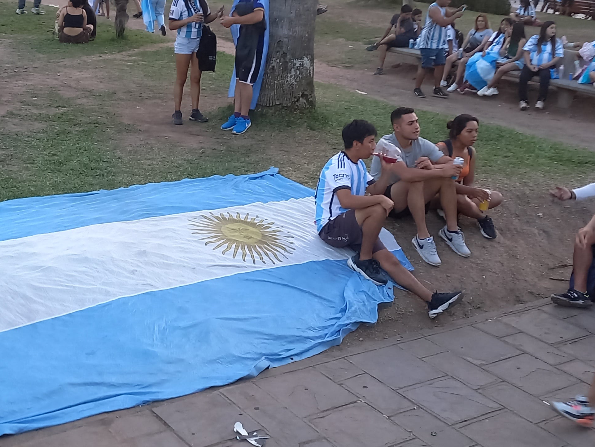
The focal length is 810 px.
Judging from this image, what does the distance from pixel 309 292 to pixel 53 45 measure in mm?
8682

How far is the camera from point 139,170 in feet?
22.7

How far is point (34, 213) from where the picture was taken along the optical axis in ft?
18.7

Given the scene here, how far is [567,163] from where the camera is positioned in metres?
8.58

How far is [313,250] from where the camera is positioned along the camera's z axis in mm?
5689

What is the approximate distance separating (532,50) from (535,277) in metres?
6.53

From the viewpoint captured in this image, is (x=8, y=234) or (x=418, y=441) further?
(x=8, y=234)

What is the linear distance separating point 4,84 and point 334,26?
1025 cm

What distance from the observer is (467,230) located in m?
6.43

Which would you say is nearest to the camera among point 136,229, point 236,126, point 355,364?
point 355,364

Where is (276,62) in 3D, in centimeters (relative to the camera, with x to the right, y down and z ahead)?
(-23, -173, 871)

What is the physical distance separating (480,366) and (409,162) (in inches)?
67.9

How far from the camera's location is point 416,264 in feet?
19.1

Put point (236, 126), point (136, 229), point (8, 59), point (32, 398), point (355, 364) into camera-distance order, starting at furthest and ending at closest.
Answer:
point (8, 59) > point (236, 126) > point (136, 229) > point (355, 364) > point (32, 398)

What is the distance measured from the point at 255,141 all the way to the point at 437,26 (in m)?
4.79

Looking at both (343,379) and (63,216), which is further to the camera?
(63,216)

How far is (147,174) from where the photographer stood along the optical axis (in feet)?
22.5

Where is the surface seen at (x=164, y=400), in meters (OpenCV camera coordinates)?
(-0.65, 0.86, 3.92)

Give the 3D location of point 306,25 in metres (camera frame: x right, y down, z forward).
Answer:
(0.09, -2.11, 8.69)

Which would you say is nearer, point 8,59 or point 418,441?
point 418,441

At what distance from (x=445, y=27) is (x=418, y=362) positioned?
26.9 feet

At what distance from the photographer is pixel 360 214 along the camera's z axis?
533 cm

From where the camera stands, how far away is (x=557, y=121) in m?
11.3
